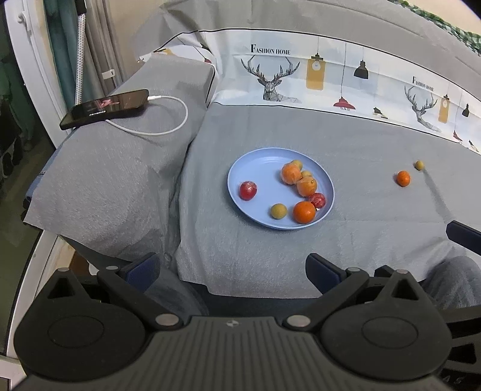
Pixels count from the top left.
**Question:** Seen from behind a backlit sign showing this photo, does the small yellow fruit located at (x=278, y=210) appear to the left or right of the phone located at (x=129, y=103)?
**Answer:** left

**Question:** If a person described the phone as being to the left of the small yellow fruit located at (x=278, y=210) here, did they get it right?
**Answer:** yes

